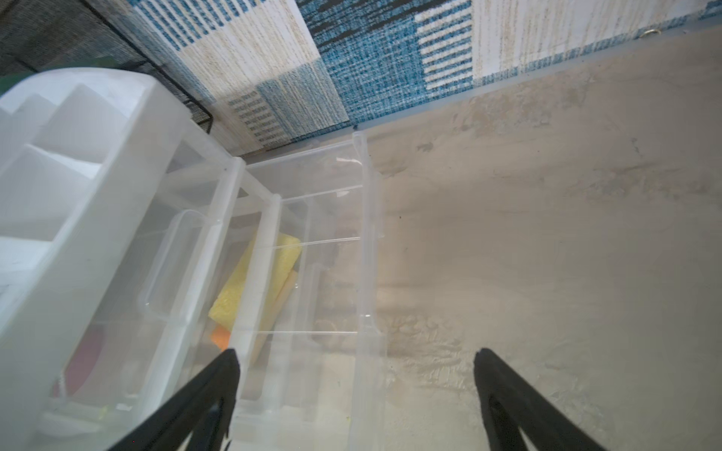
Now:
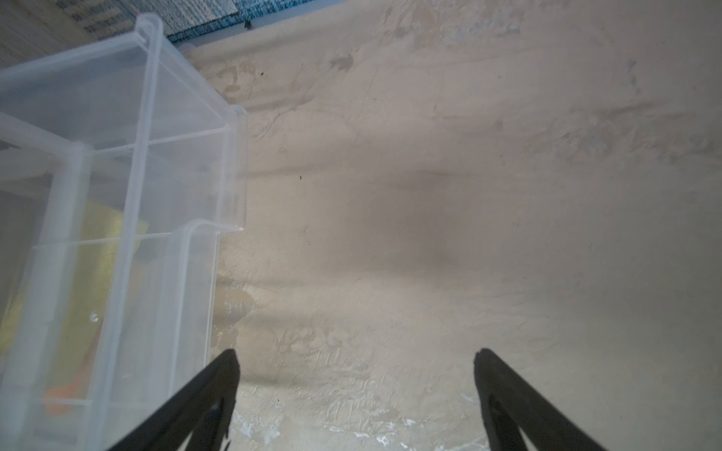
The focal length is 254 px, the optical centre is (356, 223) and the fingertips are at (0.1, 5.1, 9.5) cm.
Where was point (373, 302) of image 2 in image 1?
[460, 297]
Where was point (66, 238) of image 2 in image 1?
[272, 245]
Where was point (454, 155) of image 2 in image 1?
[511, 200]
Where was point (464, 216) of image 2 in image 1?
[521, 238]
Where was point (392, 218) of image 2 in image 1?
[468, 241]
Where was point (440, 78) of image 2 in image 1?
[495, 153]
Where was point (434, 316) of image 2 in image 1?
[507, 306]
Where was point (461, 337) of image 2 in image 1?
[530, 320]
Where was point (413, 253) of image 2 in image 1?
[485, 264]
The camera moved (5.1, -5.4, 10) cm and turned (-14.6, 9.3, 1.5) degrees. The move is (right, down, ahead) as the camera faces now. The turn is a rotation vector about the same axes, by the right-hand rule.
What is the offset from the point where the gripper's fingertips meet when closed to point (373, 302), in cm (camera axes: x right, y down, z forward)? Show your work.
In image 1: (460, 297)
Lens distortion: small
Corrected for the turn = (460, 297) rotated by (14.6, -9.3, -1.5) degrees = (412, 226)
Parallax in y = 226 - 302 = -76 px
Pixels from centre = 226 - 223 = 3 px
Depth = (focal length * move down - pixels from centre * move ahead) / parallax = (254 * (-5.4) - 3 * 10) / (-76) = (-1371.6 - 30) / (-76) = -1401.6 / (-76) = 18.4 cm
Right of the camera ~ 1.2 cm
Down from the camera ~ 5.4 cm
From the fingertips = (right, down, depth) - fingertips = (1.2, 5.4, 18.4) - (0.1, 5.1, 9.5) = (1.1, 0.3, 8.9) cm
Between the fingers? no
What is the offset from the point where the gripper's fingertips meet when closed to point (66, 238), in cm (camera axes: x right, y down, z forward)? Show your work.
In image 1: (272, 245)
Lens distortion: small
Corrected for the turn = (272, 245) rotated by (14.6, -9.3, -1.5) degrees = (222, 182)
Parallax in x = 222 - 66 = 156 px
Pixels from centre = 222 - 356 = -134 px
Depth = (focal length * move right - pixels from centre * move ahead) / parallax = (254 * 5.1 - (-134) * 10) / 156 = (1295.4 - (-1340)) / 156 = 2635.4 / 156 = 16.9 cm
Right of the camera = (x - centre x) * depth / focal length = (66 - 356) * 16.9 / 254 = -19.3 cm
Down from the camera = (y - centre y) * depth / focal length = (238 - 223) * 16.9 / 254 = 1.0 cm
From the fingertips = (right, down, depth) - fingertips = (-19.3, 1.0, 16.9) - (0.1, 5.1, 9.5) = (-19.4, -4.1, 7.4) cm
Between the fingers? no
